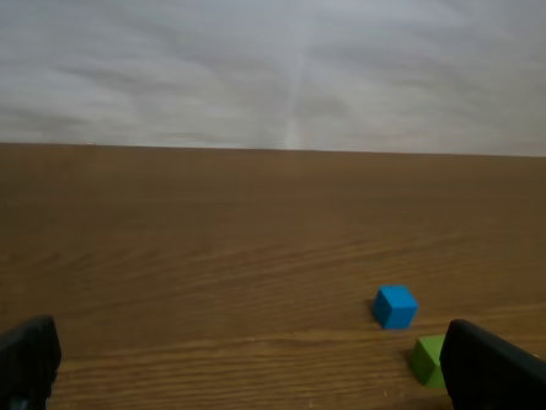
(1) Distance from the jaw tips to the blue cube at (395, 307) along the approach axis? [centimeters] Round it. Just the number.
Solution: 20
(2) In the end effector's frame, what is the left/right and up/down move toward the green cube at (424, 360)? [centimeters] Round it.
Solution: right: 13 and down: 18
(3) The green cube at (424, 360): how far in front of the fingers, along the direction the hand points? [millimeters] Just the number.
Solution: 156
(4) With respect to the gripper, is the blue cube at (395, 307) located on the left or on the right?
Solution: right
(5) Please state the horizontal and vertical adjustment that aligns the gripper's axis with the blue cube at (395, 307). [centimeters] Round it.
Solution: right: 12 and down: 17
